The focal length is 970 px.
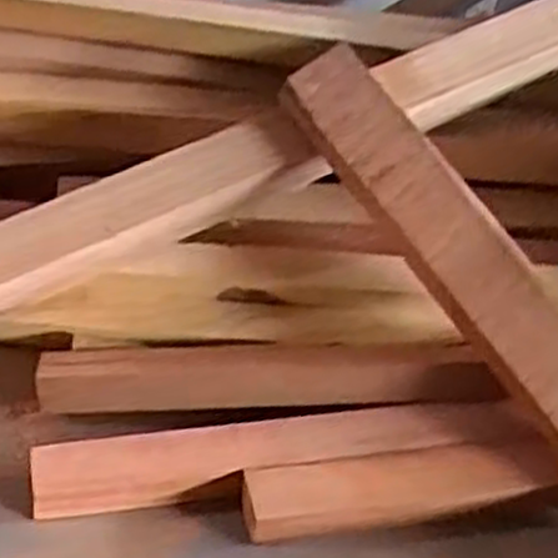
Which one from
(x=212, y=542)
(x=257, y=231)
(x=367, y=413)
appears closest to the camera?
(x=212, y=542)

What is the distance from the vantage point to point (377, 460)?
66.5 centimetres

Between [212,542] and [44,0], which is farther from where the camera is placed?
[44,0]

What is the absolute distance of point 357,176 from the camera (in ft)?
2.302

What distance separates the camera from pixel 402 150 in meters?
0.742

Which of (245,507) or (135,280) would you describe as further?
(135,280)

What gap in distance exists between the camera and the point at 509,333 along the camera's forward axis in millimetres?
692

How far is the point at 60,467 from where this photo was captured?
2.033 feet

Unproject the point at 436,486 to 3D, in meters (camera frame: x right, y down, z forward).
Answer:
(0.104, 0.139, 0.655)

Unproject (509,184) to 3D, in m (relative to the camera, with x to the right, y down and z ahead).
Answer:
(0.192, -0.078, 0.866)

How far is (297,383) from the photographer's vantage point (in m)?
0.701

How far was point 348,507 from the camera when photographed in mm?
641

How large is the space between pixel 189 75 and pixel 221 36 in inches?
1.74

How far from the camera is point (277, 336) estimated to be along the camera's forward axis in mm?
736

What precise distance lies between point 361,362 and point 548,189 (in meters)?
0.266

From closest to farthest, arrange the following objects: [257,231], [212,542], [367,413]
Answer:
[212,542] < [367,413] < [257,231]

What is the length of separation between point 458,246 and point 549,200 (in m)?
0.180

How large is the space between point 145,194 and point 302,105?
0.133 metres

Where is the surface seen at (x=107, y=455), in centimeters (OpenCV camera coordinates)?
(-11.4, 11.7, 63.5)

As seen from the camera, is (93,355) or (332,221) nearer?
(93,355)

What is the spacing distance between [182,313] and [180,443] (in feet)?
0.414

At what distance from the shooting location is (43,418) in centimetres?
67.5

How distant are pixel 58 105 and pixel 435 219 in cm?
33.2
